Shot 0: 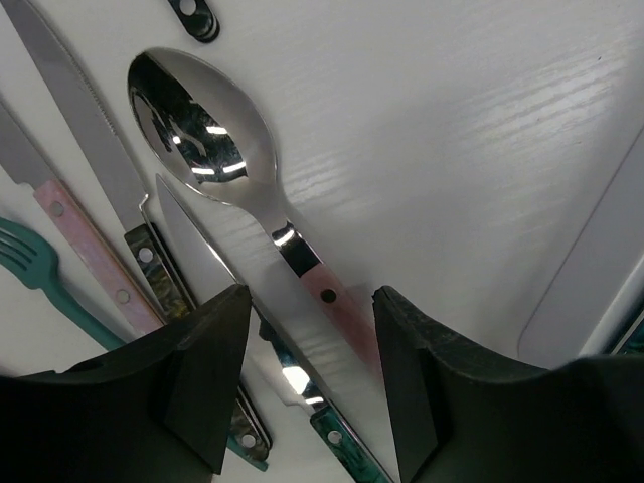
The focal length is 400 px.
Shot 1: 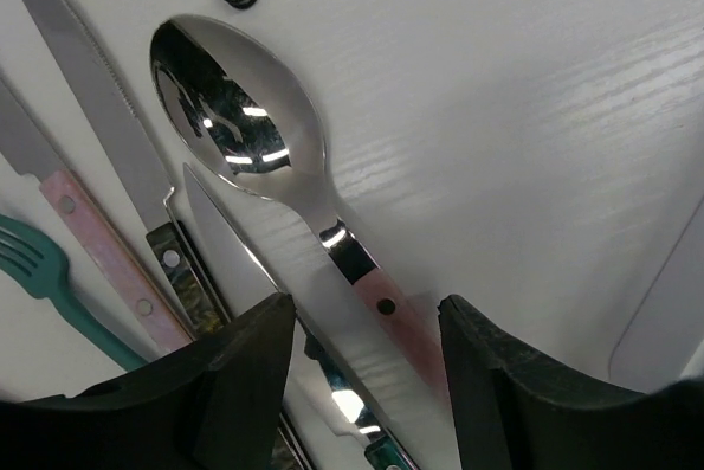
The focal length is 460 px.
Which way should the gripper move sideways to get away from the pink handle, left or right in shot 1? right
